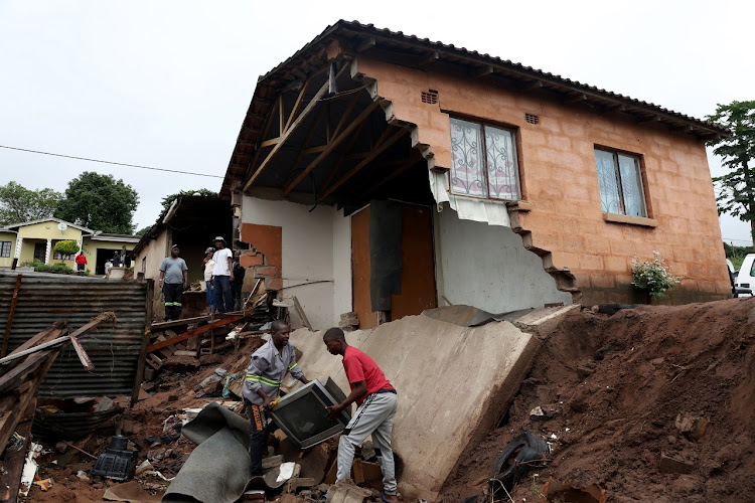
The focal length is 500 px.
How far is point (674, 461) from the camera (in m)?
3.570
